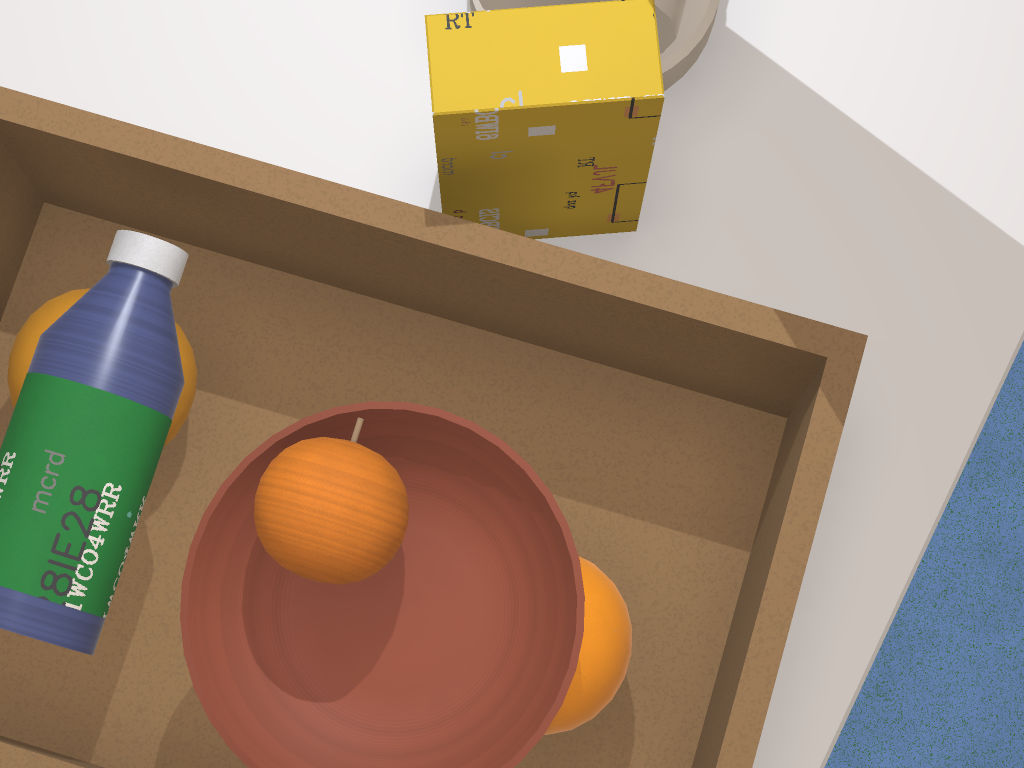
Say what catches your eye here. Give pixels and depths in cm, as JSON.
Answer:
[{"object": "bottle", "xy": [88, 445], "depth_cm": 77.8}, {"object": "bowl", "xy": [401, 633], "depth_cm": 81.8}]

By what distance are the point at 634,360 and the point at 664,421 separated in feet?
0.118

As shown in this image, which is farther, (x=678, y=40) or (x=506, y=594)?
(x=678, y=40)

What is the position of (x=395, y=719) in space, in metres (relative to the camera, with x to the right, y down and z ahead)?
(-0.046, 0.134, 0.814)

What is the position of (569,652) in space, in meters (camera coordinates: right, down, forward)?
(0.022, 0.102, 0.779)

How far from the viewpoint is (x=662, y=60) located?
0.921 metres

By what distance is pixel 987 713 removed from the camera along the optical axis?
5.506ft

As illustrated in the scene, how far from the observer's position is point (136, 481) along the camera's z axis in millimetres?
792

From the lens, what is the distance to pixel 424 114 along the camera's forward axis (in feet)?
3.123

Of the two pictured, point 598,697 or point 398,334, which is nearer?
point 598,697

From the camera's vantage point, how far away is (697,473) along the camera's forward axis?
2.990ft

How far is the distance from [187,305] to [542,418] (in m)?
0.170

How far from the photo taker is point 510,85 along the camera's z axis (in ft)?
2.531

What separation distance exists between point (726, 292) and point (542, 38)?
0.659ft

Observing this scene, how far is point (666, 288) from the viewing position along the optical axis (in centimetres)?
80.9

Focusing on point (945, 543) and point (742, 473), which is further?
point (945, 543)

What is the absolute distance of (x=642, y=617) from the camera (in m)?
0.897

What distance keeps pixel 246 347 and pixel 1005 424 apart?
97.3 cm
